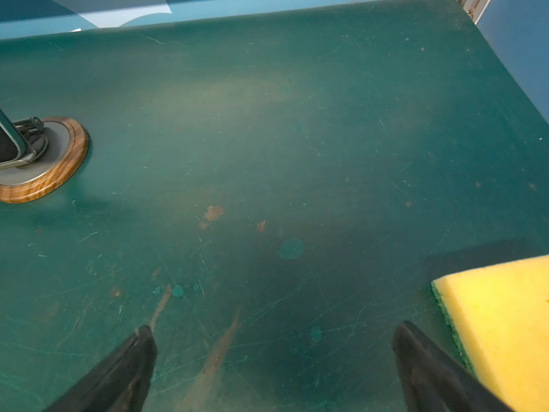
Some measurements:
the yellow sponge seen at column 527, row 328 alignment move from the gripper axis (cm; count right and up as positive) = (13.8, -2.8)
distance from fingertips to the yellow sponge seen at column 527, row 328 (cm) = 14.3
